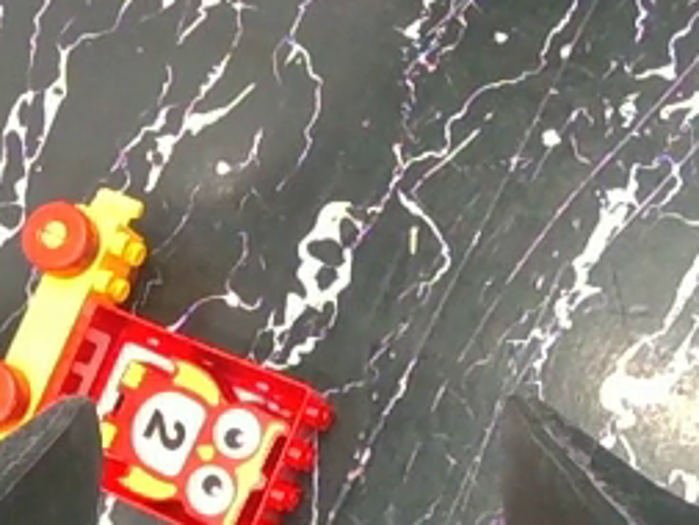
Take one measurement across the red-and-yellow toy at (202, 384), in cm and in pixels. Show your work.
Real size ~ 11.9 cm
Edges: (30, 305), (315, 437)
Size in the image = sqrt((315 - 30)**2 + (437 - 305)**2) = 314 px
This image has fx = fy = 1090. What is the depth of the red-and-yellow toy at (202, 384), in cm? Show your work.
Distance = focal length * real size / size in the image = 1090 * 11.9 / 314 = 41.3 cm
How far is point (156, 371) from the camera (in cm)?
41.5
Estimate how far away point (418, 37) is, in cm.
44.4
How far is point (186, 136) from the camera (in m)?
0.468
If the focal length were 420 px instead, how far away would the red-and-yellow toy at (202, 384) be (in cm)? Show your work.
Distance = focal length * real size / size in the image = 420 * 11.9 / 314 = 15.9 cm
